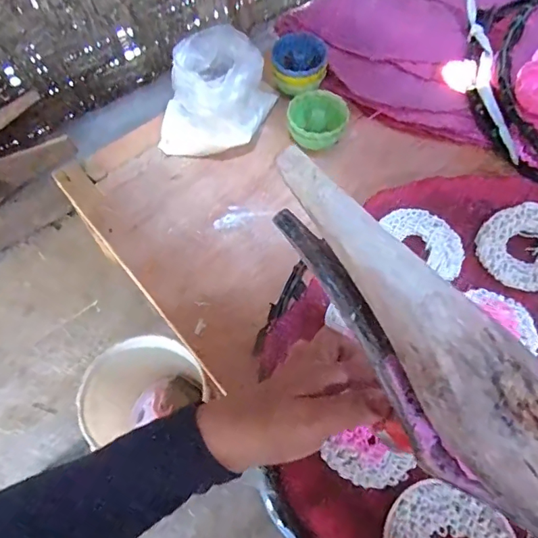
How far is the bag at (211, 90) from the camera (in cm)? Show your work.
Endpoints: (218, 24), (218, 153)
Actual span ≈ 13.7 cm
Apparent span = 153 - 24 = 129 px
Focal length ≈ 460 px
Depth = focal length × actual span / apparent span = 460 × 13.7 / 129 = 48.9 cm
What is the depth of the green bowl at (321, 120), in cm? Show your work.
Endpoints: (286, 118), (349, 118)
Actual span ≈ 6.7 cm
Apparent span = 349 - 286 = 63 px
Depth = focal length × actual span / apparent span = 460 × 6.7 / 63 = 48.9 cm
